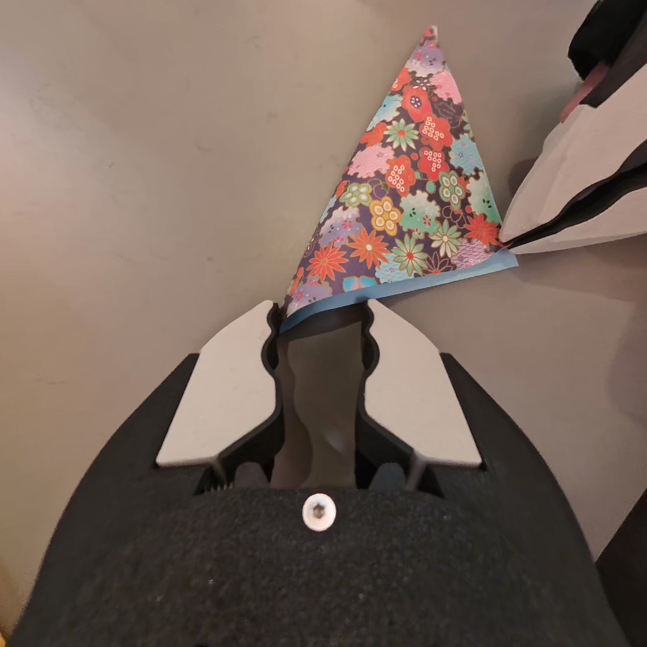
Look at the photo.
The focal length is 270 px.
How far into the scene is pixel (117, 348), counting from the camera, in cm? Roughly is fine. Estimated at 15 cm.
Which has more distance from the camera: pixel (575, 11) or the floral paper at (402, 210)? Farther: pixel (575, 11)
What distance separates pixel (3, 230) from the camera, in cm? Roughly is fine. Approximately 16 cm.
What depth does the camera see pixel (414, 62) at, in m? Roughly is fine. About 0.16 m.
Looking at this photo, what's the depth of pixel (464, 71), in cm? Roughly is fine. About 17 cm.
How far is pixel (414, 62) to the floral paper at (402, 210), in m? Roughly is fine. About 0.10 m.
